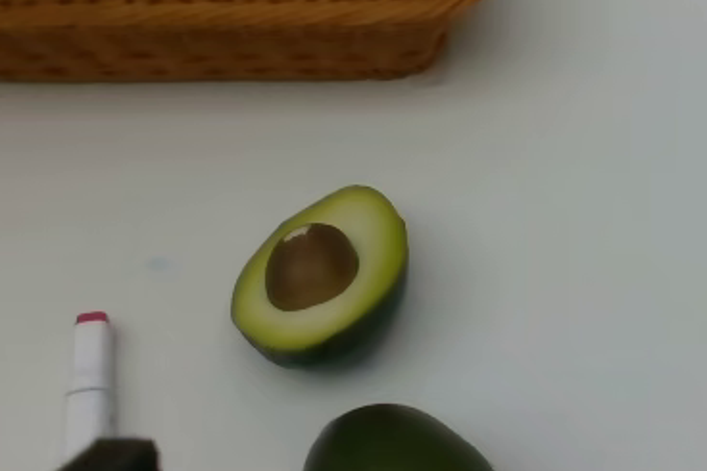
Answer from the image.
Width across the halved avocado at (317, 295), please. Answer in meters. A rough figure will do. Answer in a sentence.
For the halved avocado at (317, 295), the width is 0.07 m.
